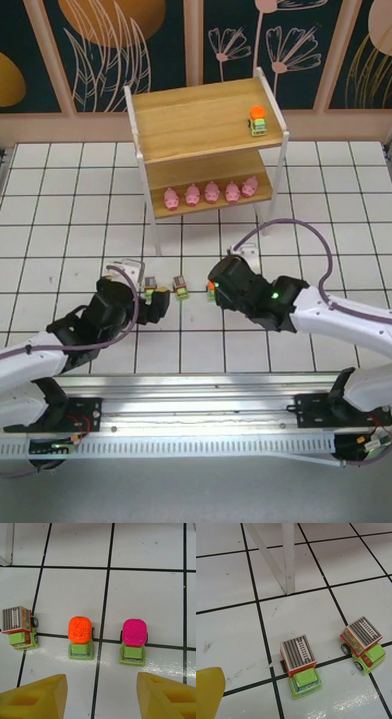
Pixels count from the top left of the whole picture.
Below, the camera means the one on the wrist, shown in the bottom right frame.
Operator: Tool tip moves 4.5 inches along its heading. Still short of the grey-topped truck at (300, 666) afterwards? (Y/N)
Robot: N
